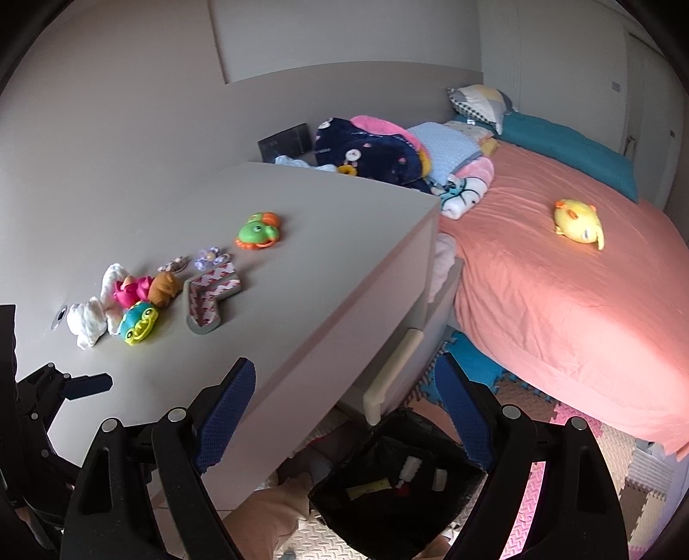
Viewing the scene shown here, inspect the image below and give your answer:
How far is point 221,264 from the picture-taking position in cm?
25.0

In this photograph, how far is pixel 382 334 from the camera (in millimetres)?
362

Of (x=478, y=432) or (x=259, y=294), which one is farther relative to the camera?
(x=259, y=294)

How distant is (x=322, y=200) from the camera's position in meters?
0.361

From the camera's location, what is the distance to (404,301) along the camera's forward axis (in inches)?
15.09

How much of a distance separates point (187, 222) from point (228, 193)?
3.91 inches

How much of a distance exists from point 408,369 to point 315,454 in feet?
1.514

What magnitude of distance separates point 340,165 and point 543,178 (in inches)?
41.46

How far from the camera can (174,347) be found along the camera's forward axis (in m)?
0.220

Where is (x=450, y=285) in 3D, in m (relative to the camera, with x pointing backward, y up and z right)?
(-0.659, 0.013, 0.280)

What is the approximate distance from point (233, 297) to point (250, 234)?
3.06 inches

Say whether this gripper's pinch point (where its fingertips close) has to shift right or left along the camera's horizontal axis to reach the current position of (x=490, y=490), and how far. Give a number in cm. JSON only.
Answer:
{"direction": "right", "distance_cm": 3.3}

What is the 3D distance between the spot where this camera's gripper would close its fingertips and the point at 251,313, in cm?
14.1

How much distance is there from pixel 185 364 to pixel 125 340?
0.283 ft

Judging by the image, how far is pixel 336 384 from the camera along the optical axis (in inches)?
11.88

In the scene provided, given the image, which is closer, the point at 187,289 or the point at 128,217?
the point at 187,289

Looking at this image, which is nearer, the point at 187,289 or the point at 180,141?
the point at 187,289

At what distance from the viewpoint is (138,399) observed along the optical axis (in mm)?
182

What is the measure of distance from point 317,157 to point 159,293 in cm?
56.2

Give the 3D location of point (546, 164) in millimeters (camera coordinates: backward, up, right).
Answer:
(-1037, 708, 1141)

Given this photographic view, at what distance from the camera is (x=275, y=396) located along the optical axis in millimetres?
207

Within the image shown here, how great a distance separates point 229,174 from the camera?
1.739 feet

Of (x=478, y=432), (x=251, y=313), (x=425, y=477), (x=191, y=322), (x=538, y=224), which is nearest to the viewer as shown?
(x=478, y=432)

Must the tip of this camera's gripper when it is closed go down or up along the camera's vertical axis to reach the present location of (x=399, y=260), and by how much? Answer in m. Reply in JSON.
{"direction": "up", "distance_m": 0.071}

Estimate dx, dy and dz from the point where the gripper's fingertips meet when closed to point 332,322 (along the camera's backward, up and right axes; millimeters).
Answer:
(-104, 9, -11)

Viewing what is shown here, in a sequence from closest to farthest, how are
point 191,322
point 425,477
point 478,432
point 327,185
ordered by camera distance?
point 478,432 → point 191,322 → point 327,185 → point 425,477

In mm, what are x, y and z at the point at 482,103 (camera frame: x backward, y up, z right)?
(-1165, 1156, 856)
